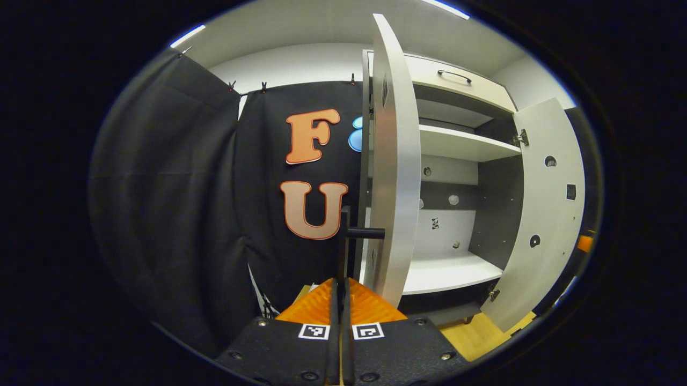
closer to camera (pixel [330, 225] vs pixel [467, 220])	pixel [467, 220]
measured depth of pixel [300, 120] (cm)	81.8
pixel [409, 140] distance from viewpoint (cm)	9.6
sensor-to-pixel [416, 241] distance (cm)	63.5
